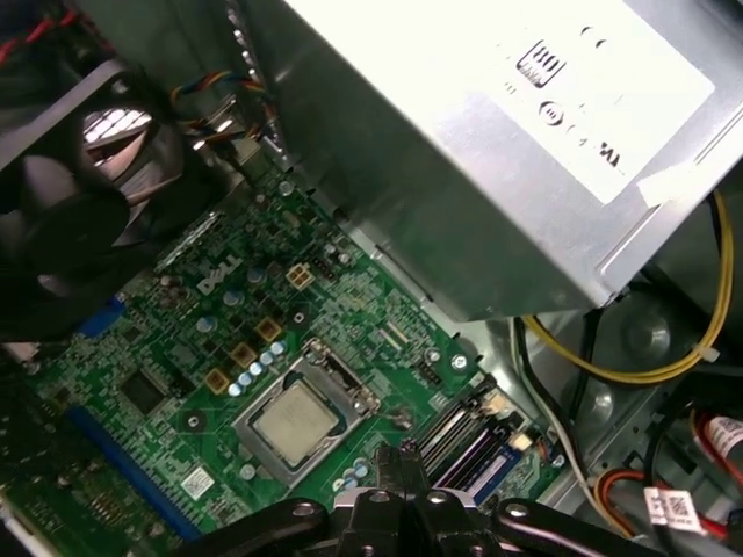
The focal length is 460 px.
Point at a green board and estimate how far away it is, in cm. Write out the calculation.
Location: (204, 304)
Opposite edges: (152, 478), (377, 264)
Span in pixels = √((377 − 152)² + (478 − 264)²) = 311 px
Physical span ≈ 15.9 cm
Depth = focal length × physical span / span in pixels = 460 × 15.9 / 311 = 23.5 cm
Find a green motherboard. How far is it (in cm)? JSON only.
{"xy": [257, 368], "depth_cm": 23.2}
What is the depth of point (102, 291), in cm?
18.8
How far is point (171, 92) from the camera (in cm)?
17.6
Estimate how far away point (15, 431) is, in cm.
18.7
